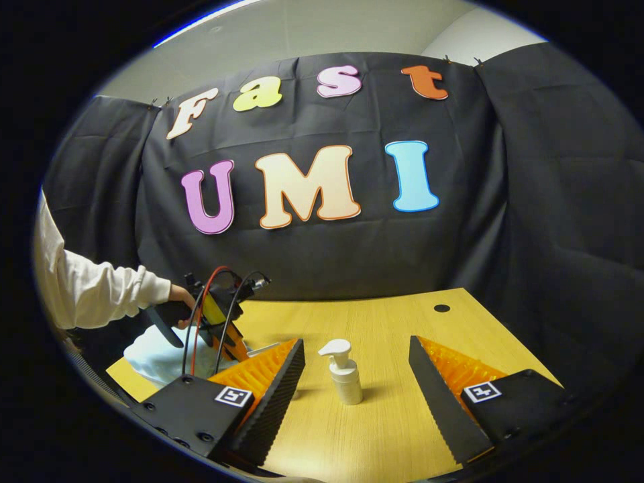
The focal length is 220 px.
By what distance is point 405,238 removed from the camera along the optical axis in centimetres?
74.6

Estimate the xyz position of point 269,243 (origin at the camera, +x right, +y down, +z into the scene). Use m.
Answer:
(-0.209, 0.010, 0.830)

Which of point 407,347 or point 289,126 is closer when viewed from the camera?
point 407,347

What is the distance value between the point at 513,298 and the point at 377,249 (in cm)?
69.6

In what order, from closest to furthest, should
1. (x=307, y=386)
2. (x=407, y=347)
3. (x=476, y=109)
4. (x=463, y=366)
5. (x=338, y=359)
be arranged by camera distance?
(x=463, y=366) → (x=338, y=359) → (x=307, y=386) → (x=407, y=347) → (x=476, y=109)

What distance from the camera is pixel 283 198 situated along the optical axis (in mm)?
797

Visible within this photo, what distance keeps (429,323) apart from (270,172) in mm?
835

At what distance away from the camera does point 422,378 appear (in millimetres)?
96

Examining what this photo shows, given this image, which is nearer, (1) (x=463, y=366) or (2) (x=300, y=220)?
(1) (x=463, y=366)

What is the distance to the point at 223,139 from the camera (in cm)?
80.0

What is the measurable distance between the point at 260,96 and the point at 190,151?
0.440m

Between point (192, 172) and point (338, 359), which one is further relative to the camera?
point (192, 172)

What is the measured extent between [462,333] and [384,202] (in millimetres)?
567

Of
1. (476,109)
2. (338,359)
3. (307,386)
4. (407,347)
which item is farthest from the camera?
(476,109)

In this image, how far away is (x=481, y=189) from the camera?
0.675 m

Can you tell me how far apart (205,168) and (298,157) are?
43.5 centimetres

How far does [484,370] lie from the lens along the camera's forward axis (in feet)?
0.228

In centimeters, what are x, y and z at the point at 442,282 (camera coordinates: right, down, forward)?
(49.3, 19.5, 77.1)

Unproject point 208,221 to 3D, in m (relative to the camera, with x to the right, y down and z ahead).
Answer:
(-0.491, -0.097, 0.832)

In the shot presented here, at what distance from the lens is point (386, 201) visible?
2.429ft

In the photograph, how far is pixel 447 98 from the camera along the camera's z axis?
638 millimetres

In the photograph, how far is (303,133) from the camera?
773 millimetres

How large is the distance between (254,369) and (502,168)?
1.048 m
